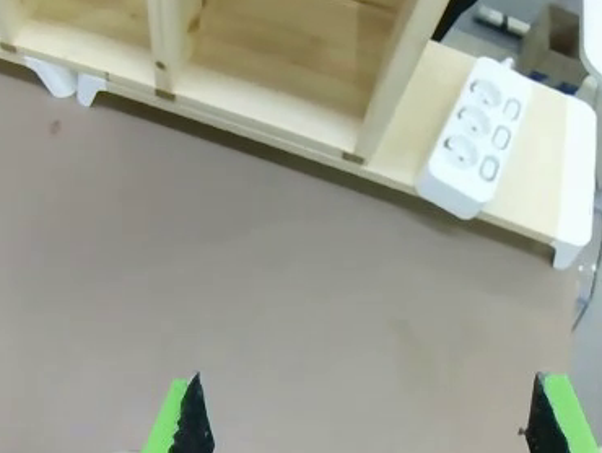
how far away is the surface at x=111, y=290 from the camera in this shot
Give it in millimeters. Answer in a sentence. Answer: Along the camera's viewing axis, the surface at x=111, y=290 is 530mm out.
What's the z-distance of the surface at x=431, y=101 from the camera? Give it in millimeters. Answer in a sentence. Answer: From where the picture was taken, the surface at x=431, y=101 is about 603mm away.
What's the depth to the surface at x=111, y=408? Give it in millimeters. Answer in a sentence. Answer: The surface at x=111, y=408 is at a depth of 487mm.
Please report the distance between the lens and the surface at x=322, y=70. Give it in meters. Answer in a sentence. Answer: The camera sees the surface at x=322, y=70 at a depth of 0.57m.
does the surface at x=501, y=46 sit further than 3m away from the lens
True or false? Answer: false
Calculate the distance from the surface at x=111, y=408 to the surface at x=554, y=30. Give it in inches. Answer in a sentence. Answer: The real-world distance between the surface at x=111, y=408 and the surface at x=554, y=30 is approximately 70in.
